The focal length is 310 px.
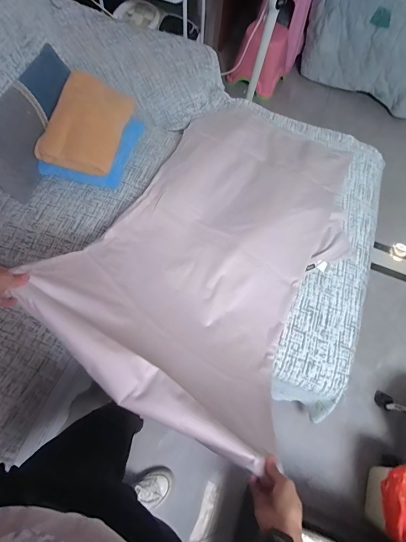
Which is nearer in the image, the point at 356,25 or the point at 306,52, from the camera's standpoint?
the point at 356,25

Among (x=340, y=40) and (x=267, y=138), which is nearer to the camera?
(x=267, y=138)

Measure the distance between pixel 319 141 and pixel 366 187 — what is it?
0.28m

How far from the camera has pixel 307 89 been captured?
2085mm

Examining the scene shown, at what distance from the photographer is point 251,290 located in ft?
3.24

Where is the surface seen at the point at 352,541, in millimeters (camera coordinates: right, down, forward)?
(526, 951, 1167)

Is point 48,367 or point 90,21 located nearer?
point 48,367

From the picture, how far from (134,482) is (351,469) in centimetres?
80.5

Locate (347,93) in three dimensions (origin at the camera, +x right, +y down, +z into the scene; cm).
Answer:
(100.8, -124.3, 215.8)

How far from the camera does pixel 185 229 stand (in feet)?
3.42

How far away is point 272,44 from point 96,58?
1244 mm

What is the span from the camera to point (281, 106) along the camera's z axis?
2.13m

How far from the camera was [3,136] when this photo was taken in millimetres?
1044

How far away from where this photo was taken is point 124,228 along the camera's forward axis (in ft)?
3.24

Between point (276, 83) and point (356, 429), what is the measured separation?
2094 millimetres

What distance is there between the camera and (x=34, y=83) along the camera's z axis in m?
1.10

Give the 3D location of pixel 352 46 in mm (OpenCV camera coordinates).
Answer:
(962, -1445, 1978)

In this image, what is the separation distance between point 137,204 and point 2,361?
0.62 meters

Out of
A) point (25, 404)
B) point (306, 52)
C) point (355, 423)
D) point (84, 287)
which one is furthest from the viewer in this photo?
point (306, 52)

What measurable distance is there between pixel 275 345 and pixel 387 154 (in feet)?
5.66

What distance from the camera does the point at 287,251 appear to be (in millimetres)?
1047

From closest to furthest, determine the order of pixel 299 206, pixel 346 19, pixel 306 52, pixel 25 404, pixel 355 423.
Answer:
pixel 25 404 → pixel 299 206 → pixel 355 423 → pixel 346 19 → pixel 306 52

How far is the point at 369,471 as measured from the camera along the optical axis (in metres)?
1.25
